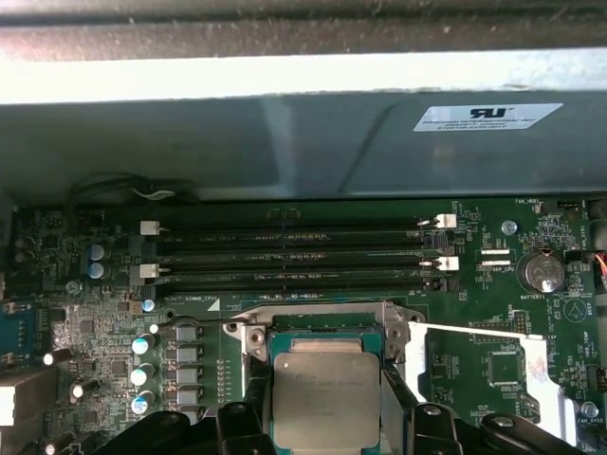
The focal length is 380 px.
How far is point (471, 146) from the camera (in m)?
0.12
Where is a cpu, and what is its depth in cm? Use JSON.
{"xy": [324, 392], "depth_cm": 14.8}
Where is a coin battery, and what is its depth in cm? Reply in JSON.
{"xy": [542, 273], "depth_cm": 18.9}
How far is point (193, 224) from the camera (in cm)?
19.5
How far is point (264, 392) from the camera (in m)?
0.13
